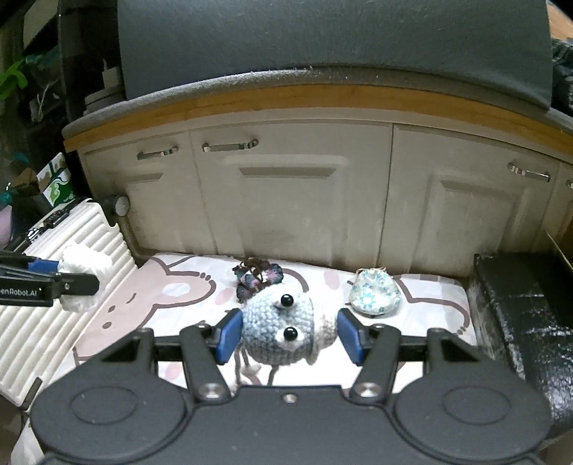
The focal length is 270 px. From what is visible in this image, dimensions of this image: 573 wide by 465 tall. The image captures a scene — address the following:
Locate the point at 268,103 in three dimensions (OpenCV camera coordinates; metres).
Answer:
(-0.033, -0.206, 0.339)

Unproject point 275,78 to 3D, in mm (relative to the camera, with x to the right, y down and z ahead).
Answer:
(-23, -227, 306)

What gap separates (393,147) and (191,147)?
1.133ft

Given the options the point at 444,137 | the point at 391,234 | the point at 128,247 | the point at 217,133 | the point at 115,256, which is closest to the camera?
the point at 444,137

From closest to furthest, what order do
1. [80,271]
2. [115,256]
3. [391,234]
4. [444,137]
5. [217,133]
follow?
1. [80,271]
2. [444,137]
3. [217,133]
4. [391,234]
5. [115,256]

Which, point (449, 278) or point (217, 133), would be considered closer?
point (217, 133)

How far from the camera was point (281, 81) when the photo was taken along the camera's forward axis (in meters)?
0.31

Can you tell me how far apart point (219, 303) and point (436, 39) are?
21.07 inches

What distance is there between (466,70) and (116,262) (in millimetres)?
740

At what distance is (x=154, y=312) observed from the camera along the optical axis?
0.45 m

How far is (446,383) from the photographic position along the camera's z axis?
0.172 ft

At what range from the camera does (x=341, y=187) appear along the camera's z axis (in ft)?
1.40

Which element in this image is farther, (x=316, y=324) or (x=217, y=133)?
(x=217, y=133)

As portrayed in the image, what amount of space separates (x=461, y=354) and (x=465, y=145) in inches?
15.07

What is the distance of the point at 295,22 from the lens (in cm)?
25.2

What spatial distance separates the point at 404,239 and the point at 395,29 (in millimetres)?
350

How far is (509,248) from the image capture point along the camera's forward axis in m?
0.40

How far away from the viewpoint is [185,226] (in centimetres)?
55.6

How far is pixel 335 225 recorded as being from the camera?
1.553 ft

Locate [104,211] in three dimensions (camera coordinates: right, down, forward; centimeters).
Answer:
(-40.8, -8.0, 47.3)

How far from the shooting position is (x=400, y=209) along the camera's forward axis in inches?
16.69

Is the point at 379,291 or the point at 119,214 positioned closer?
the point at 379,291

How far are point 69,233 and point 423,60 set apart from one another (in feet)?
2.12
